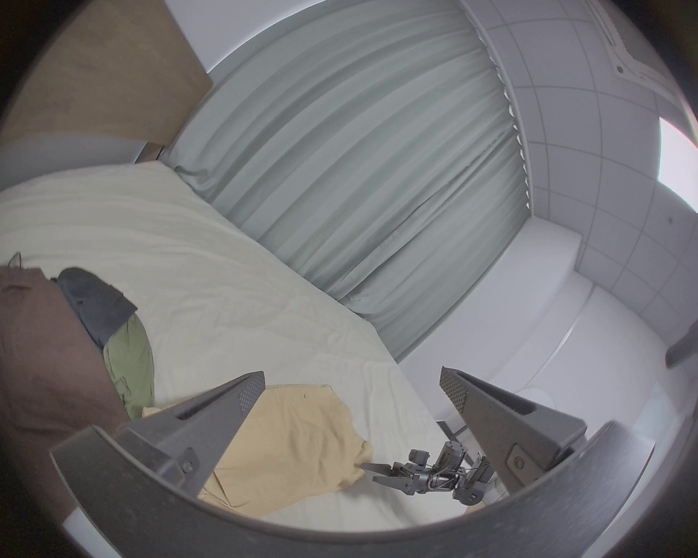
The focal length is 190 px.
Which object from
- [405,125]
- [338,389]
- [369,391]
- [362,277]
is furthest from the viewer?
[362,277]

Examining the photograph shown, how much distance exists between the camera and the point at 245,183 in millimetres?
879

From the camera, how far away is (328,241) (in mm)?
1216

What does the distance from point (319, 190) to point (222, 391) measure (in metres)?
1.134

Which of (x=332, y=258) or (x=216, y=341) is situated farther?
(x=332, y=258)

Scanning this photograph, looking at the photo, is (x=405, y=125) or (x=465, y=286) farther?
(x=465, y=286)

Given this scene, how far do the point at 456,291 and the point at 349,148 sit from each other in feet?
5.878

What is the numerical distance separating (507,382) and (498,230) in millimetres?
1701

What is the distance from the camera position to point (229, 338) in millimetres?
390

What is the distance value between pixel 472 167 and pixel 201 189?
189.6 cm

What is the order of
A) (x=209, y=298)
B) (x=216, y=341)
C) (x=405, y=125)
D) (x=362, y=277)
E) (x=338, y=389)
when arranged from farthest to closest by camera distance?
(x=362, y=277), (x=405, y=125), (x=338, y=389), (x=209, y=298), (x=216, y=341)

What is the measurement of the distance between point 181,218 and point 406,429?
47.38 inches

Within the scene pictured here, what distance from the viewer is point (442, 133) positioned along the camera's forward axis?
105.6 cm

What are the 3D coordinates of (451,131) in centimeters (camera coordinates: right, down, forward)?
(76.0, -109.4, 106.3)

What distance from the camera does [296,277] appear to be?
1158 mm

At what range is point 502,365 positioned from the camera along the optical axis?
1570mm

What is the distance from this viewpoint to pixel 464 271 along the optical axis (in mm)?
1837

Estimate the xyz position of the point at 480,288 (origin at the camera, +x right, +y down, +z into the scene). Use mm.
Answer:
(1589, 116, 1982)

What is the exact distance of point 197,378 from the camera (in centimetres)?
25.4

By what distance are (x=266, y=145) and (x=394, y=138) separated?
0.764 meters

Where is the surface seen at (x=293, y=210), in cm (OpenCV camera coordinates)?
(-32.4, -40.5, 105.5)

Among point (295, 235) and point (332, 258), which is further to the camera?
point (332, 258)

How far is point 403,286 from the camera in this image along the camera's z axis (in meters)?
1.629
